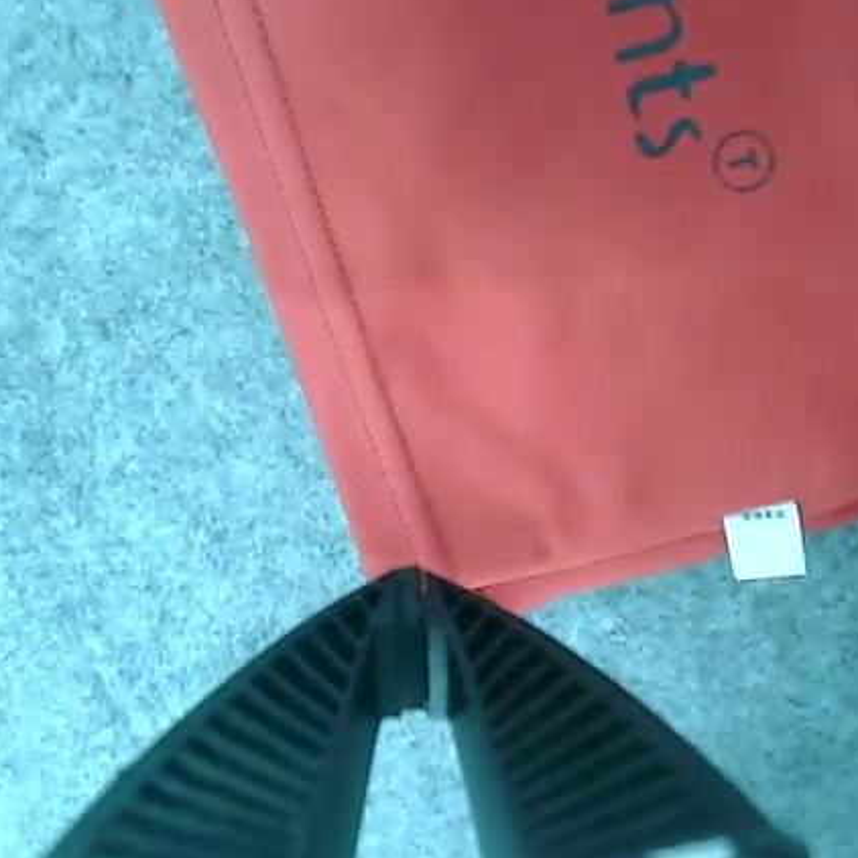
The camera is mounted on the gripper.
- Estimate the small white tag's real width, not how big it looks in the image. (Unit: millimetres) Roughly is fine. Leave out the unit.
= 15
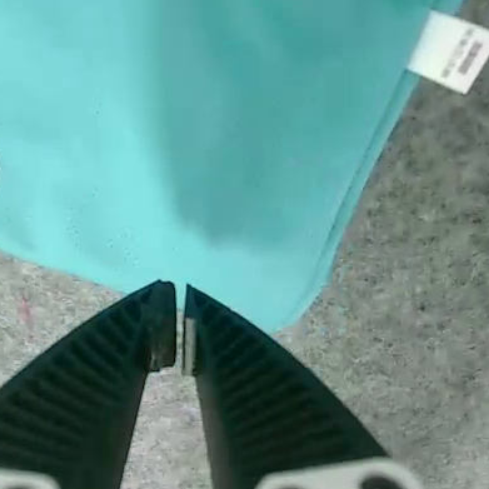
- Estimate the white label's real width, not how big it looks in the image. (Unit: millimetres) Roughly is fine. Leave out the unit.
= 17
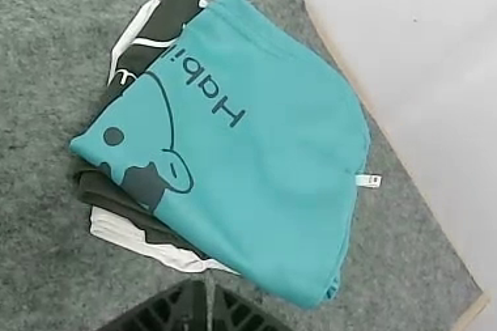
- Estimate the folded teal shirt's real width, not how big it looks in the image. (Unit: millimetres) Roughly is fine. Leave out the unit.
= 139
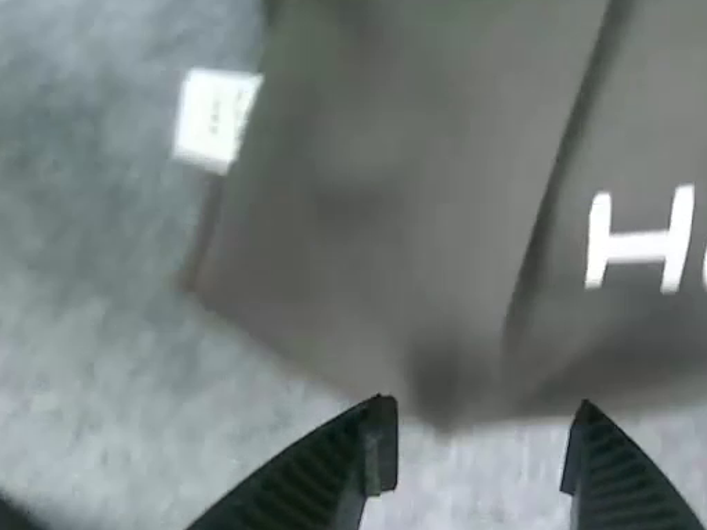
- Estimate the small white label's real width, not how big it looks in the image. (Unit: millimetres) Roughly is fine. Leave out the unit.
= 16
